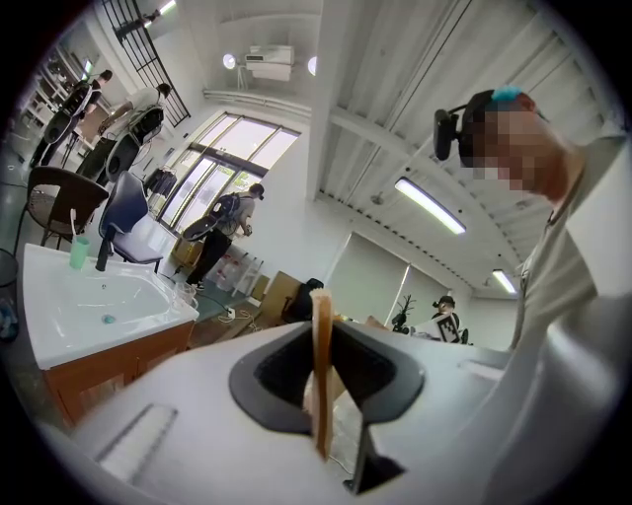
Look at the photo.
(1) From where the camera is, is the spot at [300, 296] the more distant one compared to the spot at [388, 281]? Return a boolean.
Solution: False
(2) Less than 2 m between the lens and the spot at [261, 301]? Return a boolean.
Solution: False
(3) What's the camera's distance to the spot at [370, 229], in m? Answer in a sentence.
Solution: That's 3.16 m.
